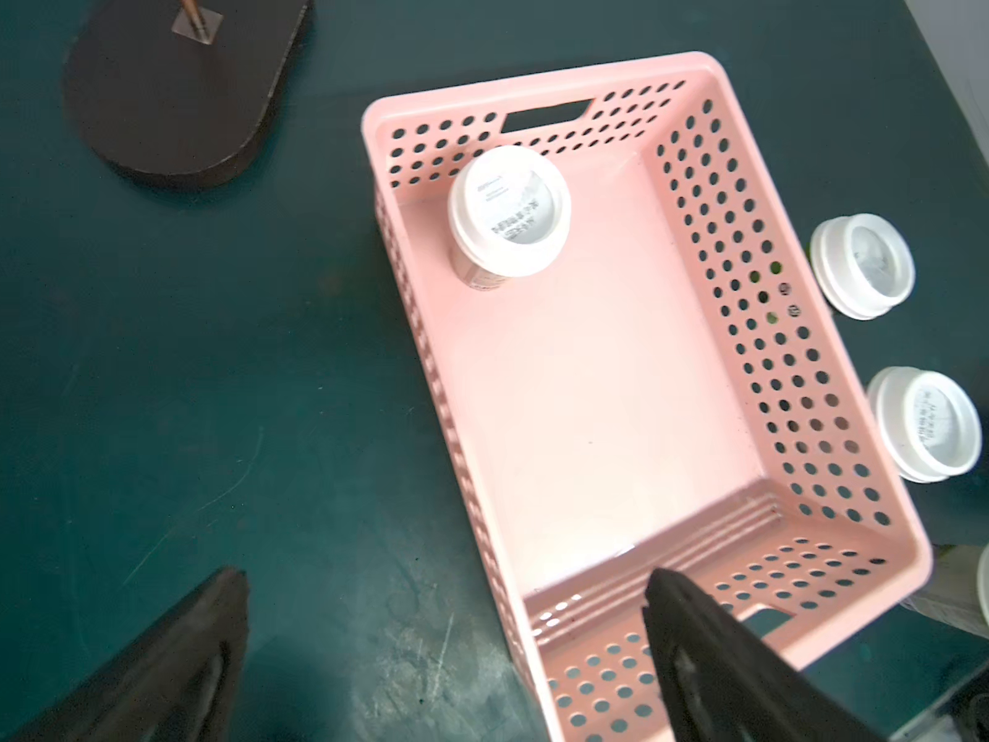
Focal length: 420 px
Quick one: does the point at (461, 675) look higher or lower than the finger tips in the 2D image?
lower
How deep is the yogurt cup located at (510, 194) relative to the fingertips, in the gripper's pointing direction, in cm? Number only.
19.1
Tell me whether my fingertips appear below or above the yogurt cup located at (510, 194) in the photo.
below
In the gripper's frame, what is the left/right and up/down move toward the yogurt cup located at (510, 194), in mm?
right 36, then up 59
